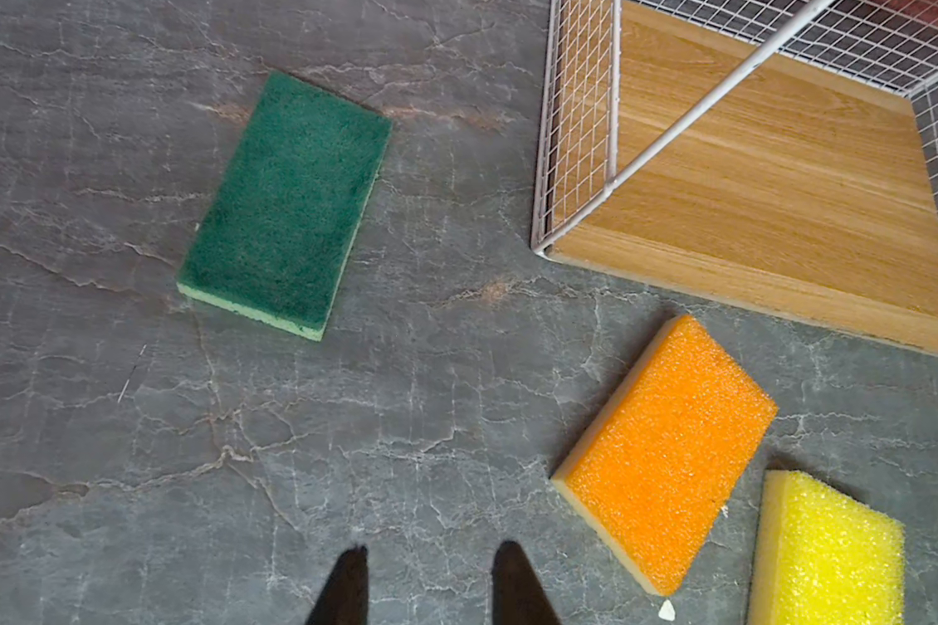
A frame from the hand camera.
### Suppose the image is cut down the middle and the two halves trade places. Would the green sponge @ column 273, row 241 then sit in the left-hand half?
no

### Which way must the camera pan, left or right, for the green sponge @ column 273, row 241 to arrive at the middle of the frame?
left

